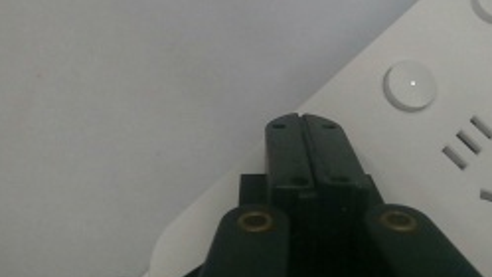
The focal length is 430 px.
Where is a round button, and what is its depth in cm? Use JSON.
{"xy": [408, 80], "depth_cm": 11.8}
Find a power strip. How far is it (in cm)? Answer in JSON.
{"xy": [487, 99], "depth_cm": 11.9}
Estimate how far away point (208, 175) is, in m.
0.138
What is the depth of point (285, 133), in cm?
9.2
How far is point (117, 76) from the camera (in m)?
0.146
